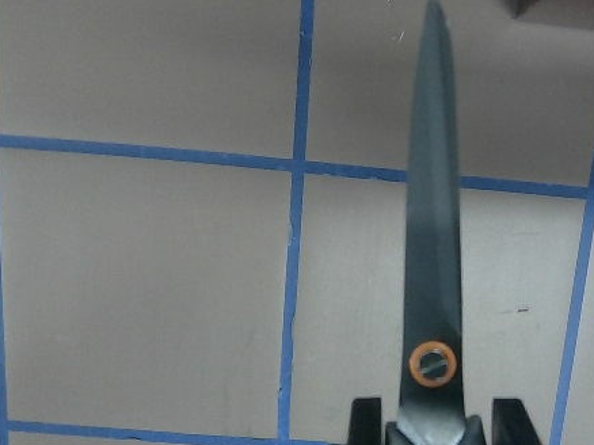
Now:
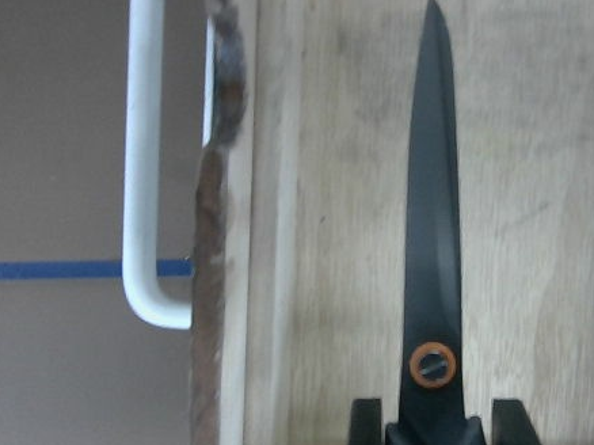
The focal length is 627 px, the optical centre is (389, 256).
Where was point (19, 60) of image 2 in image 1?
out of view
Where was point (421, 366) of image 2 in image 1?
moved
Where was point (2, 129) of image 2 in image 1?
out of view
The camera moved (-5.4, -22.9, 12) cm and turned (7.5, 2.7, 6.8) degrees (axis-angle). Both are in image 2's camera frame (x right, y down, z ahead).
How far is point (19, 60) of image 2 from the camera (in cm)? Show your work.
Same point in image 1: out of view, so can't triangulate
Depth ≈ 35.5 cm
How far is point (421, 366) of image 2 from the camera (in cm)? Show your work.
Same point in image 1: it moved, so can't triangulate
Depth ≈ 14.9 cm
